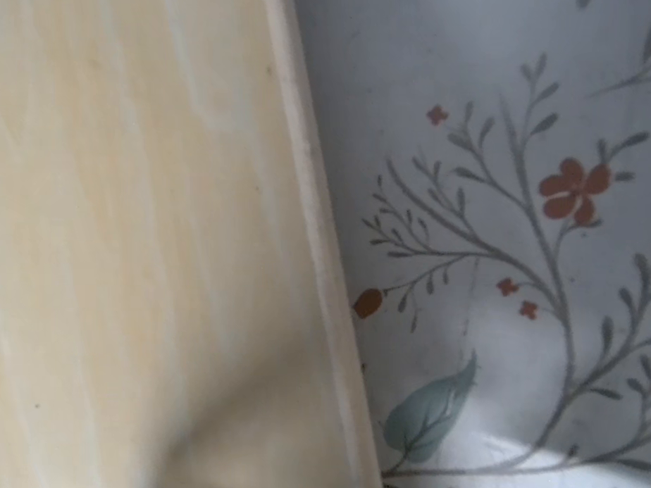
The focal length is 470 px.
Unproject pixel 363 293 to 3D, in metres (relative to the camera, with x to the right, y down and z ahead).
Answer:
(0.009, 0.012, 0.121)

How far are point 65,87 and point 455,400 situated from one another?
0.372ft

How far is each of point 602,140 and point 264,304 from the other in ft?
0.25

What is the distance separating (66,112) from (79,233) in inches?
0.99

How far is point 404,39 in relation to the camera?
0.11m

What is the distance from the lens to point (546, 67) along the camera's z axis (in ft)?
0.34

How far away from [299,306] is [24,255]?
2.68 inches

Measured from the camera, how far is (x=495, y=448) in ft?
0.38

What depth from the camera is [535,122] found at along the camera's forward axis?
0.10 metres

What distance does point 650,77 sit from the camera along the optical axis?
0.10m

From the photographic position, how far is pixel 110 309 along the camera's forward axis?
10.5cm

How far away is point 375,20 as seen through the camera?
0.372ft

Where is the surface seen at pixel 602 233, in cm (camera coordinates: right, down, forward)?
(5.8, -0.1, 10.3)

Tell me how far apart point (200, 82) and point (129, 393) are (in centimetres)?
6.7

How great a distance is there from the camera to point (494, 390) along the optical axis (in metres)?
0.11

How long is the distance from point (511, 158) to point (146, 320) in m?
0.09

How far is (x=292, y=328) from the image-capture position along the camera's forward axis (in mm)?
100

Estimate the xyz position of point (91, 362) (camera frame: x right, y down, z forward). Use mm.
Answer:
(-55, 26, 107)
